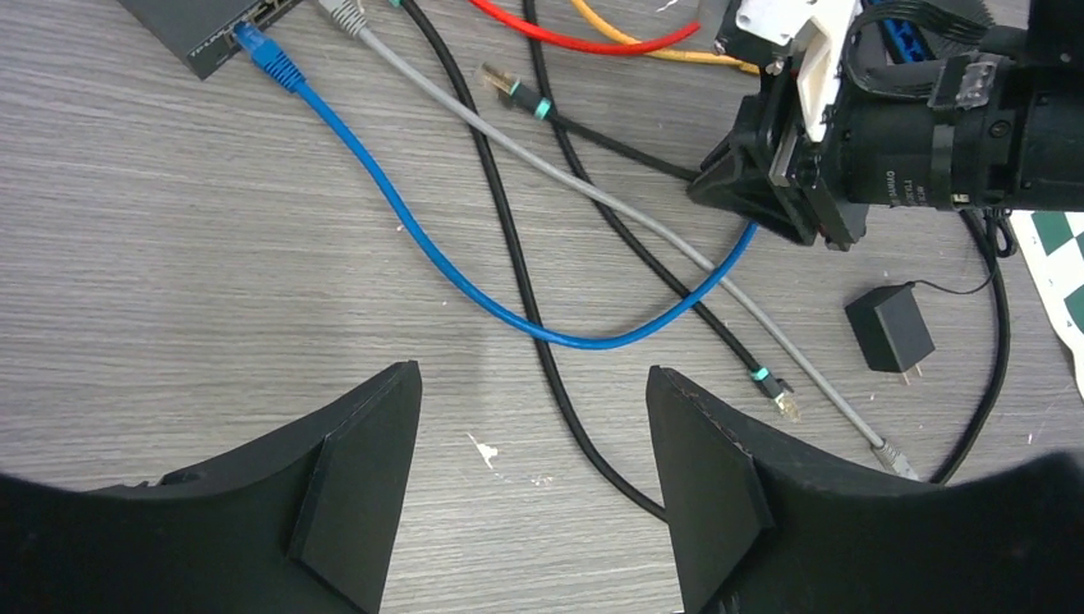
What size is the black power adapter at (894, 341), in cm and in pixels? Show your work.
True size ~ 5.6 cm
Edge pixels: (876, 288), (904, 371)
Apparent size = sqrt((904 - 876)**2 + (371 - 288)**2) = 88 px
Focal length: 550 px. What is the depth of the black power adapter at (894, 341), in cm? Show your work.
Depth = focal length * true size / apparent size = 550 * 5.6 / 88 = 35.0 cm
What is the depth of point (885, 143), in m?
0.218
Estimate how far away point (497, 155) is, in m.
0.306
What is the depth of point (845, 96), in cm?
21.9
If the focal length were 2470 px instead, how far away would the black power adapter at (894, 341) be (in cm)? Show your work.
Depth = focal length * true size / apparent size = 2470 * 5.6 / 88 = 157.2 cm
